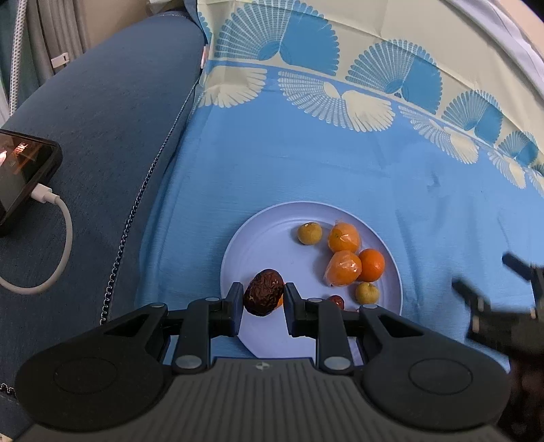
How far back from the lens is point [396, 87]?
47.8 centimetres
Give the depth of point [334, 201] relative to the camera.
33.7 centimetres
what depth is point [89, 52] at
23.6 centimetres
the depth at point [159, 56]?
27.8 centimetres
